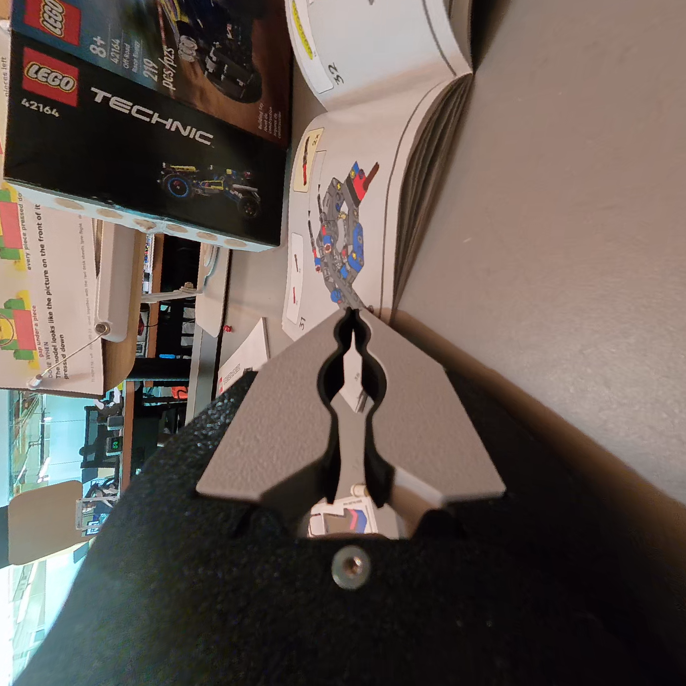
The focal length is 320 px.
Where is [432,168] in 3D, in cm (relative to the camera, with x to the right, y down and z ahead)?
(3.3, -6.4, 11.9)

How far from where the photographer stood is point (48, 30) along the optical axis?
165 millimetres

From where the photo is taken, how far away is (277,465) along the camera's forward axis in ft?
0.229

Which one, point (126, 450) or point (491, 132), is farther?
point (126, 450)

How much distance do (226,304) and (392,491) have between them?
33.2cm

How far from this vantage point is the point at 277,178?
0.757 feet

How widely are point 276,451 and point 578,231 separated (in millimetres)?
92

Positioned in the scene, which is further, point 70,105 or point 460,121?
point 70,105

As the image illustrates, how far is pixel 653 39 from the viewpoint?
0.230 ft

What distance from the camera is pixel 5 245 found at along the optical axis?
0.277 metres

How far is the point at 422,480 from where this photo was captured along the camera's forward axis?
2.58 inches

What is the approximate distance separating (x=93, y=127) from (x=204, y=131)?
56mm

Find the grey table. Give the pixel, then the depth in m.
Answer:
(594,210), 0.078 m

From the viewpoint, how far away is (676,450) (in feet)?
0.207

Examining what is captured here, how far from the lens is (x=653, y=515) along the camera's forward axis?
65 millimetres

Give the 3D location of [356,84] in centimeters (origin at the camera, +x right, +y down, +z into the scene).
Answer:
(0.7, -11.8, 14.9)

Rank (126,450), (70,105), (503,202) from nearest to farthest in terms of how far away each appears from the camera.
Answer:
(503,202) < (70,105) < (126,450)

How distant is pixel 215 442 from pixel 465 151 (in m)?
0.120
